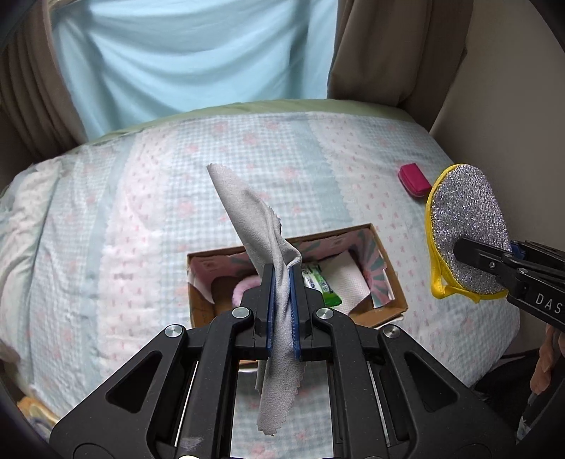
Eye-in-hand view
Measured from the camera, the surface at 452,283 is 13 cm away.
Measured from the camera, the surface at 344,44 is 58 cm away.
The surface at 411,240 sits 46 cm from the camera.
